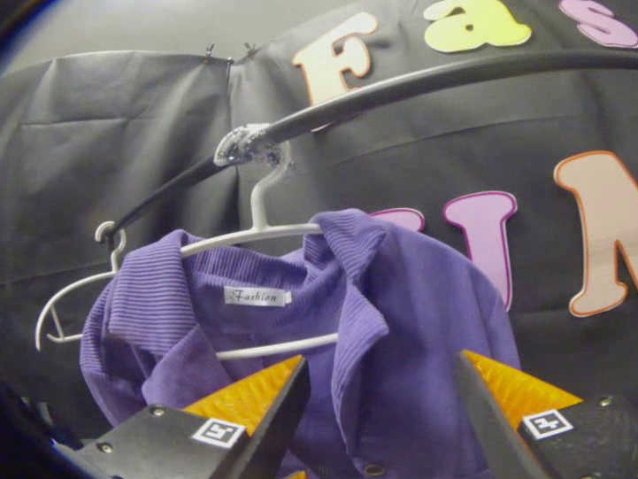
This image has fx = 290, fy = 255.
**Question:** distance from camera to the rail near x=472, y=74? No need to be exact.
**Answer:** Approximately 0.12 m.

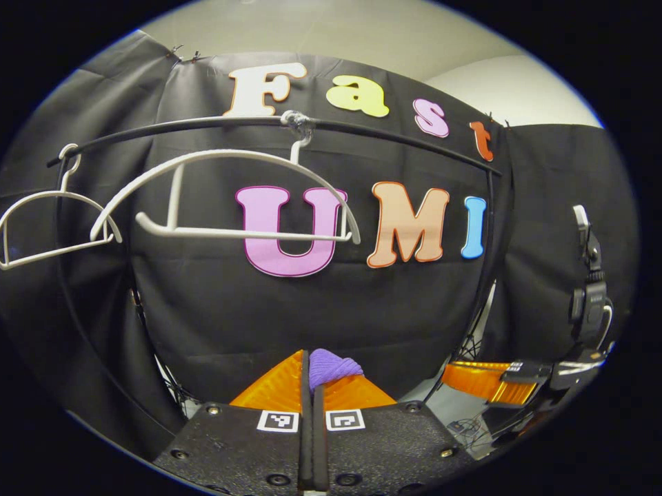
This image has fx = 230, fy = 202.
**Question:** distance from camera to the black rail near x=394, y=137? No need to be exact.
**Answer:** Approximately 0.29 m.

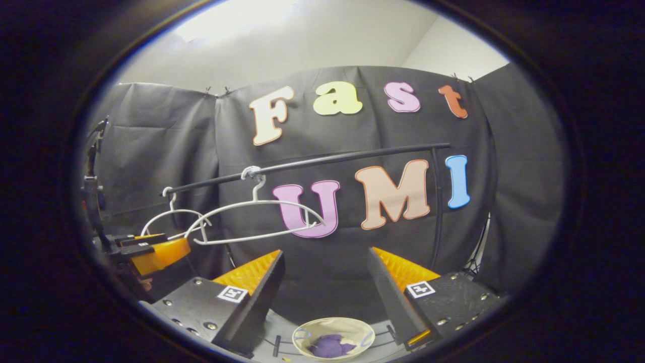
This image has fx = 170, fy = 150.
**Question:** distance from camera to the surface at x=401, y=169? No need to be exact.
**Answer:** Approximately 0.65 m.

